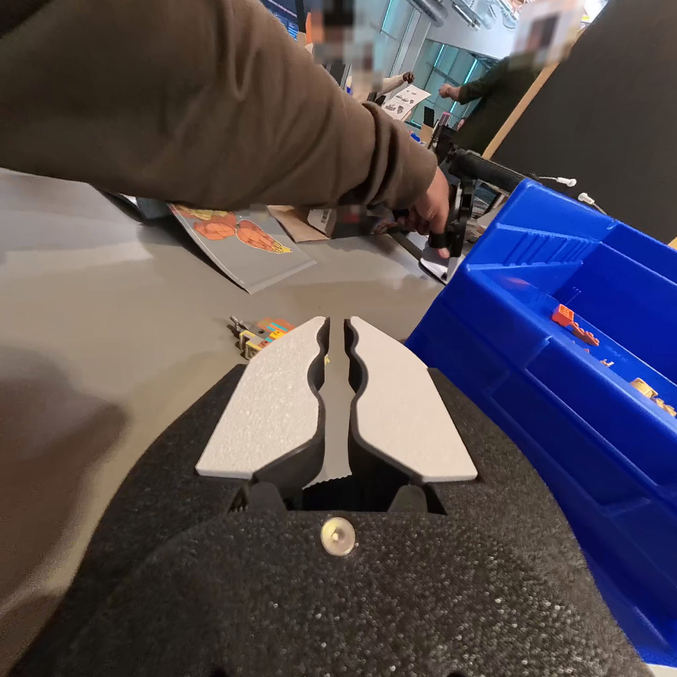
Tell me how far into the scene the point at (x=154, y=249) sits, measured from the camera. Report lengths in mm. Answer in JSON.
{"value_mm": 286}

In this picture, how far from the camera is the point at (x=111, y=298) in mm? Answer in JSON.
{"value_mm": 226}

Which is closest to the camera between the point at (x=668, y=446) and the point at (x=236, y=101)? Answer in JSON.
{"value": "point at (x=668, y=446)"}

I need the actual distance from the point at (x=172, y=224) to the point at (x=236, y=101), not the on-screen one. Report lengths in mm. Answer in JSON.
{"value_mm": 160}

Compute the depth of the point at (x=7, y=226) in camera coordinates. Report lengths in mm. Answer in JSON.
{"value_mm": 241}

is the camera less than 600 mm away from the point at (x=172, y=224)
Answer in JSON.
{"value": true}

